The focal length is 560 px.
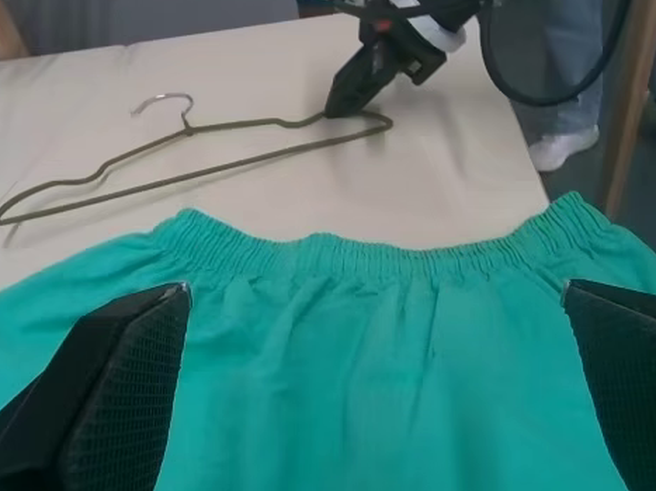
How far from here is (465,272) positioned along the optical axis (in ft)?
0.851

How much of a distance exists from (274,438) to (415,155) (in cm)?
21.9

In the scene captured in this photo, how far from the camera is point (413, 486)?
0.611 ft

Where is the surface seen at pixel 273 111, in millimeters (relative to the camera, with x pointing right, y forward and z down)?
(-43, 438, -105)

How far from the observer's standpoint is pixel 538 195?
12.58 inches

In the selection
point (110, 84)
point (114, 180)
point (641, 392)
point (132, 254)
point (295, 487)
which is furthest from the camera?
point (110, 84)

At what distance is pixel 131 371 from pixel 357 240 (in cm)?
21.6

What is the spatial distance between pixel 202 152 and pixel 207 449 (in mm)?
244

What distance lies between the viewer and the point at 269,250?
290 mm

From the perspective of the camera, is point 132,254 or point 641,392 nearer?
point 641,392

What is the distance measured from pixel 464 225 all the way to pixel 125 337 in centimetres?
25.5

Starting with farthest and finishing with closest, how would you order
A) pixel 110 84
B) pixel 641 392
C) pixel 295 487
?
pixel 110 84
pixel 295 487
pixel 641 392

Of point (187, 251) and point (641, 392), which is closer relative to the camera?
point (641, 392)

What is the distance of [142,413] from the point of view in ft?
0.262

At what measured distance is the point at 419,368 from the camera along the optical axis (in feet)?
0.731

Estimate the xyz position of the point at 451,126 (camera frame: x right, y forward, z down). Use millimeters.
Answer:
(87, 391, -84)

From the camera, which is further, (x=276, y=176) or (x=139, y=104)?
(x=139, y=104)

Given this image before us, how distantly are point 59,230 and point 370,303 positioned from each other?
220 mm

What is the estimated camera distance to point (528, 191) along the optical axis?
32.4cm

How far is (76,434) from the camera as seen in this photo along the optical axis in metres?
0.062

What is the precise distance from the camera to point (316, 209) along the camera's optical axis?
13.11 inches

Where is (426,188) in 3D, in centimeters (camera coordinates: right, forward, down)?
(6.0, 33.8, -3.4)

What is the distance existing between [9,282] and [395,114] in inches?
11.03
